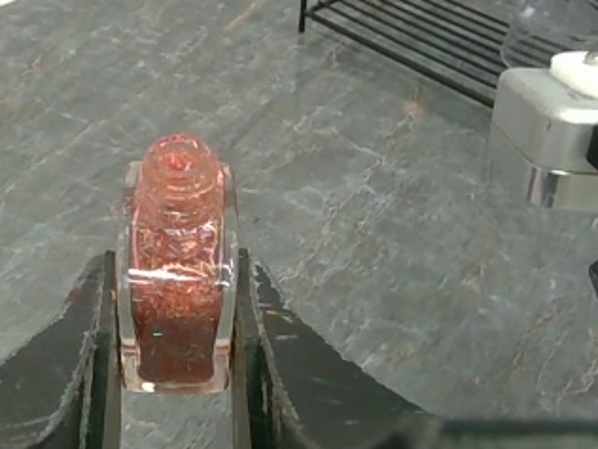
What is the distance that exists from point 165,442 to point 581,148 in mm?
228

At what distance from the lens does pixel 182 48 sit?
1.854ft

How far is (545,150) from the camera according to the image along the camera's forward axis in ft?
0.552

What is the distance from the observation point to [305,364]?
0.103 m

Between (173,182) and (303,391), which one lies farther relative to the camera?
(173,182)

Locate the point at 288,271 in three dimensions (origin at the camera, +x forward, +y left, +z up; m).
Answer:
(0.404, 0.007, -0.025)

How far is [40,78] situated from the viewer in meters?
0.524

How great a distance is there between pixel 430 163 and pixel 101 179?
20.6 cm

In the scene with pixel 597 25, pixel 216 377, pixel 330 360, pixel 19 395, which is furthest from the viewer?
pixel 597 25

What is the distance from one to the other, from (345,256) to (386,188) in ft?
0.214

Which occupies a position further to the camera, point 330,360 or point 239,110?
point 239,110

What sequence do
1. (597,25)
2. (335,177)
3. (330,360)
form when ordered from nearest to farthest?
1. (330,360)
2. (335,177)
3. (597,25)

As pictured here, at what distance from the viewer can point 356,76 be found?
54.7 centimetres

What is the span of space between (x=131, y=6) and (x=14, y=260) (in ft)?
0.973

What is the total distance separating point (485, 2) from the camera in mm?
629

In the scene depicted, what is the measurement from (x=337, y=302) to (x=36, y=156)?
8.51 inches

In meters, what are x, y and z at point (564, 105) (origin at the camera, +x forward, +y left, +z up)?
(0.167, -0.056, 0.026)

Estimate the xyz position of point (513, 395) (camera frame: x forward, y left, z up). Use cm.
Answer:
(36.0, -9.7, -7.7)

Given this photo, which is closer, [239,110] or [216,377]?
[216,377]

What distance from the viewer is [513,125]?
0.184 m

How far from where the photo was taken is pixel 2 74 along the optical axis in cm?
52.6

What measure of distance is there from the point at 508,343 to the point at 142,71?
1.040 feet

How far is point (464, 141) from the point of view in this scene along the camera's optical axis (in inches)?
19.58
